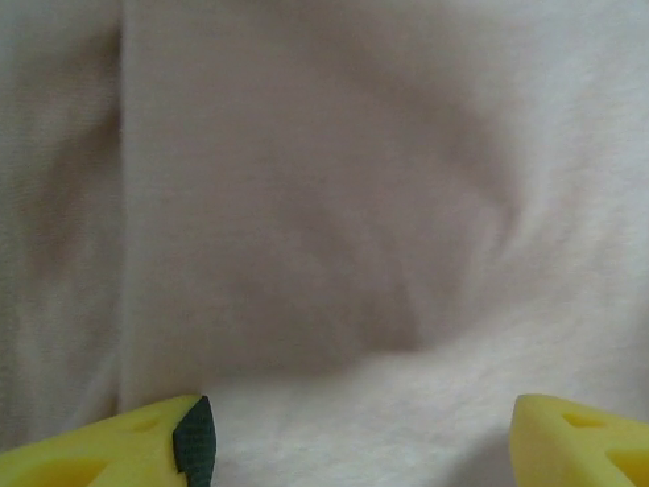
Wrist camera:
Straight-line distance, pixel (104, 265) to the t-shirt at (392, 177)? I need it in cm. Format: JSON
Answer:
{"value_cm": 5.7}
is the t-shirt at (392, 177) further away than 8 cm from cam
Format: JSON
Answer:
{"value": true}
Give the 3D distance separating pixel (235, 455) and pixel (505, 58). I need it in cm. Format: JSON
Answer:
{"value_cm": 10.1}
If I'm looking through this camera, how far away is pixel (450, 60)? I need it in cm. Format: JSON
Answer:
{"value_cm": 10.4}
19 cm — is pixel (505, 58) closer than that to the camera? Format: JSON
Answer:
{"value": true}
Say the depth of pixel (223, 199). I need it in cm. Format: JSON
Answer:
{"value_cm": 9.8}
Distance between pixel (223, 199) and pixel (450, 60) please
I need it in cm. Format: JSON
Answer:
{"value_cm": 5.4}
